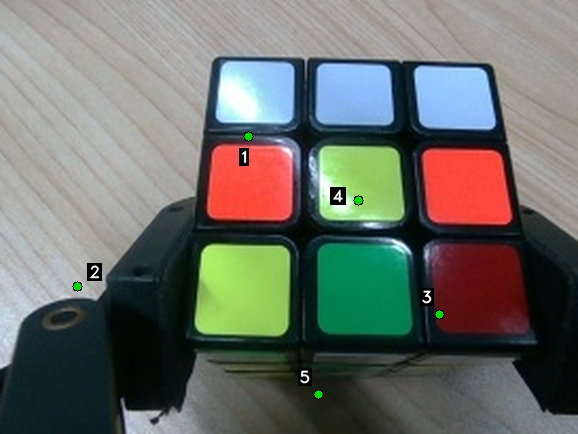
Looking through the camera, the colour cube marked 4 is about 8cm away.
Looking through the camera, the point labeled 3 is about 7cm away.
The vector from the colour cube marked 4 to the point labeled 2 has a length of 9cm.
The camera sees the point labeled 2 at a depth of 13cm.
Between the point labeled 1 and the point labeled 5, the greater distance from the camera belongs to the point labeled 5.
